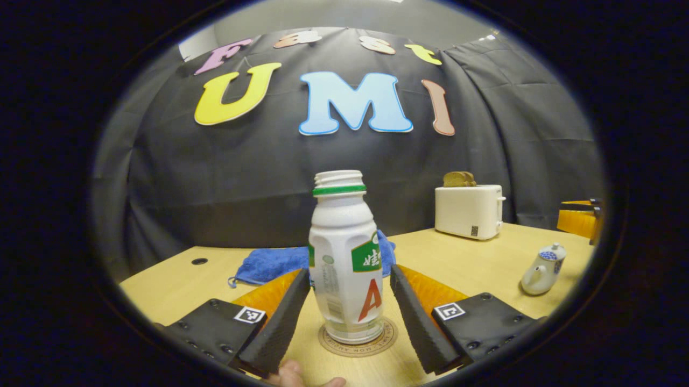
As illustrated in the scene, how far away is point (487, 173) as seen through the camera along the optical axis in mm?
641

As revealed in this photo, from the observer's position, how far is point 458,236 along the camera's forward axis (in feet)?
1.545

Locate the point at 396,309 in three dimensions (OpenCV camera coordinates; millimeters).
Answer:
(67, 179, 186)

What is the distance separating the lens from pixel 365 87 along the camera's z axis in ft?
1.700

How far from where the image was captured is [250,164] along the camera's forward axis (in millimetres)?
455

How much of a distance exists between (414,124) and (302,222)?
0.555m

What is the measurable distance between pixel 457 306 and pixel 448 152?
0.712 metres

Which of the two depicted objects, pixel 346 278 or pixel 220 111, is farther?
pixel 220 111

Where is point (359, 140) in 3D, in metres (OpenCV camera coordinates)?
(0.034, -0.200, 0.517)

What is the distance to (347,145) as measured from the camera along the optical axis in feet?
1.671

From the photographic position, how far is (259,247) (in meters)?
0.499

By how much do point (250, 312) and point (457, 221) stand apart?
1.856ft

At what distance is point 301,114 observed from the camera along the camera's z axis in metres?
0.475

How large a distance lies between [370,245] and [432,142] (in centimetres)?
63.6

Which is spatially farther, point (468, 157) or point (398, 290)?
point (468, 157)

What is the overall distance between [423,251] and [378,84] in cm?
67.5

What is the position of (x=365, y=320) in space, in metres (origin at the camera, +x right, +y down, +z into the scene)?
(0.013, 0.111, 0.103)

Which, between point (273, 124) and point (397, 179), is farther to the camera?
point (397, 179)

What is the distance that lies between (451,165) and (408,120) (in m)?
0.272

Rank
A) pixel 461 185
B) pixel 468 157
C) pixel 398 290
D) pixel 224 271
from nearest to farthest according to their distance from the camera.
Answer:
pixel 398 290, pixel 224 271, pixel 461 185, pixel 468 157

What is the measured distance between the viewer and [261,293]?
3.41 inches

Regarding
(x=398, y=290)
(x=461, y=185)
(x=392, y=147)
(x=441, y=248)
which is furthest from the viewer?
(x=392, y=147)

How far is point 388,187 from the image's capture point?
0.551m
